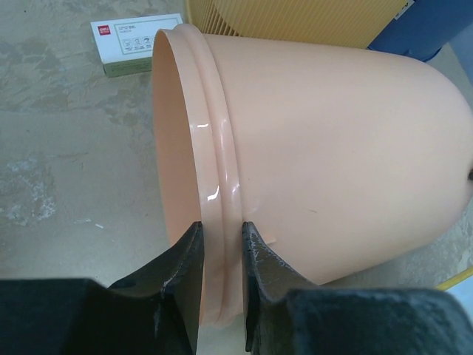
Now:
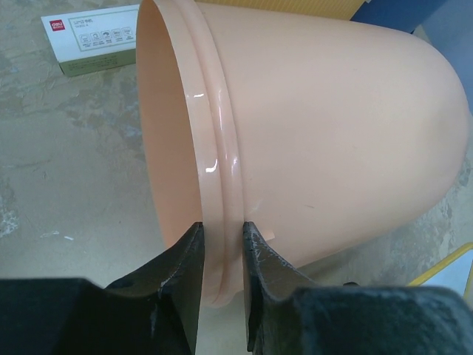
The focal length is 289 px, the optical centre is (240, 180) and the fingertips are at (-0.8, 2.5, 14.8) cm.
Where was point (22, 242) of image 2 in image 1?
[58, 226]
